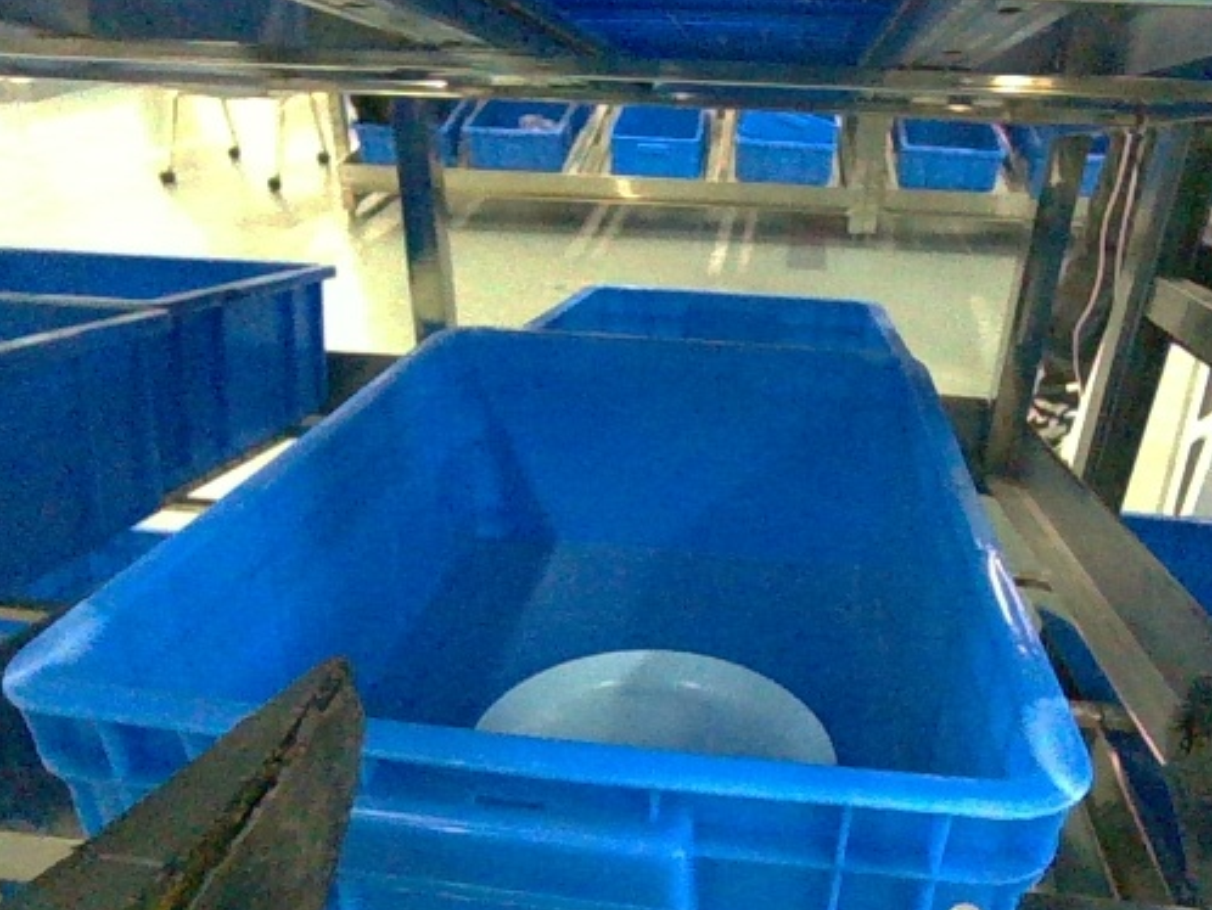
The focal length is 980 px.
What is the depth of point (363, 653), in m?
0.539
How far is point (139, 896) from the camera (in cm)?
6.7
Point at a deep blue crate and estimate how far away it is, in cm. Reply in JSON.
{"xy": [904, 806], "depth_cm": 24.9}
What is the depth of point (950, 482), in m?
0.460
